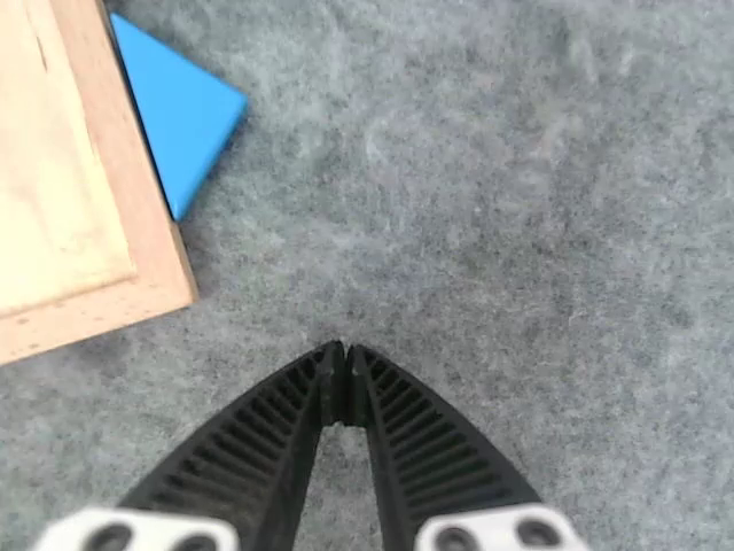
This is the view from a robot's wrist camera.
[request] How far is the spot at pixel (563, 249) from the blue triangle near (171, 109)? Use mm.
[reply] 110 mm.
[request] How far is the spot at pixel (429, 98) from the spot at pixel (119, 339)? Use mm.
[reply] 101 mm.
[request] How far is the spot at pixel (423, 69) from the spot at pixel (375, 332)? Use mm.
[reply] 72 mm.
[request] How far is the spot at pixel (318, 292) from the spot at pixel (265, 424)? Use mm.
[reply] 45 mm.
[request] Where along the depth axis is the blue triangle near (171, 109), counting from the camera? Use mm.
[reply] 124 mm.
[request] What's the depth to the spot at pixel (265, 424)? Use mm.
[reply] 98 mm.
[request] The spot at pixel (563, 249) closer than the spot at pixel (119, 339)? Write 1 for yes and 0 for no.
[reply] 0
